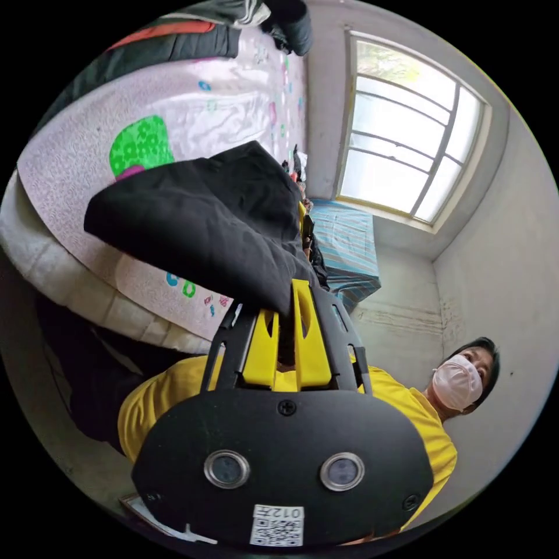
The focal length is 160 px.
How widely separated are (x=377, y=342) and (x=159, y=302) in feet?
8.361

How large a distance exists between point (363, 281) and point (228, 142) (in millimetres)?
1753

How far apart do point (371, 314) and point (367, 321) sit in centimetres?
14.1

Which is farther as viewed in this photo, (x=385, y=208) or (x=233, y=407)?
(x=385, y=208)

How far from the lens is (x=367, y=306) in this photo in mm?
2320

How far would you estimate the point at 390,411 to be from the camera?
1.63 inches

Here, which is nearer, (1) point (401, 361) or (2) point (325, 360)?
(2) point (325, 360)

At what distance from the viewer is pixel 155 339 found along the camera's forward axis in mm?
281

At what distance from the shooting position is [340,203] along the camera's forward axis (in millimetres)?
2438

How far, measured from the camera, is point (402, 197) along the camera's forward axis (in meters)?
2.065

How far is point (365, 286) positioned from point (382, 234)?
5.207 feet

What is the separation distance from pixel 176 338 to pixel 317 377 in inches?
16.37

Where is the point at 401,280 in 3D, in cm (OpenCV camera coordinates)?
(216.6, -7.8, 247.4)

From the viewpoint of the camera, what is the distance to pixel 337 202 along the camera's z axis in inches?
93.83

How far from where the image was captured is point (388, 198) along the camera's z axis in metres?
2.228

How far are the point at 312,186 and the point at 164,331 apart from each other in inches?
103.03

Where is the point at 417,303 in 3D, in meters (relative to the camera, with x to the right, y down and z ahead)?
(2.390, 0.321, 2.254)

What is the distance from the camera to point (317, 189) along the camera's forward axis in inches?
88.93

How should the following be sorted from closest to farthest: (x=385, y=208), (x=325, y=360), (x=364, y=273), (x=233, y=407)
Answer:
(x=233, y=407) < (x=325, y=360) < (x=364, y=273) < (x=385, y=208)

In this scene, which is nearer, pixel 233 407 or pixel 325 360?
pixel 233 407

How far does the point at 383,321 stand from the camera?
2185mm

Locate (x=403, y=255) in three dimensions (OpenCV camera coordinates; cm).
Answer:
(245.7, -57.7, 270.2)

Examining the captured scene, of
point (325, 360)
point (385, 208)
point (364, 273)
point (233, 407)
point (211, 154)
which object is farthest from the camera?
point (385, 208)
